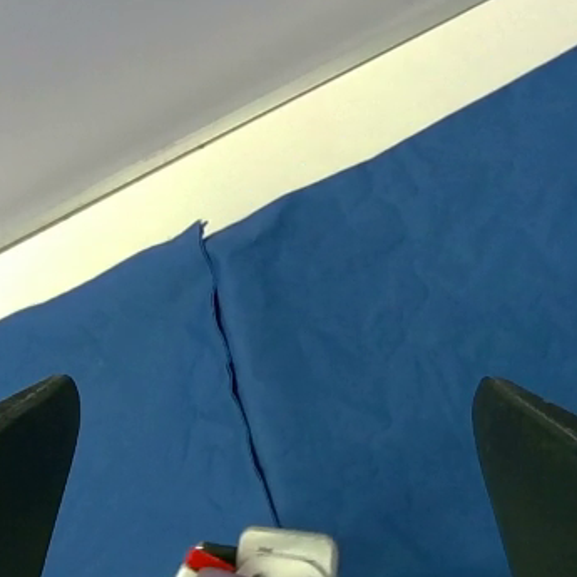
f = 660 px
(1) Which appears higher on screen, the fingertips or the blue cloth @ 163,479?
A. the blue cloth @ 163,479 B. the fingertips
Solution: B
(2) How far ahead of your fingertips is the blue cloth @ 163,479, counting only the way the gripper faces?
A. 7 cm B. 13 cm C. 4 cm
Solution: B
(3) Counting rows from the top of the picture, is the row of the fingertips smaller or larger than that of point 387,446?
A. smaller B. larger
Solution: A
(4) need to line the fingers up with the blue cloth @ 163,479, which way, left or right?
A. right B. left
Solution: B
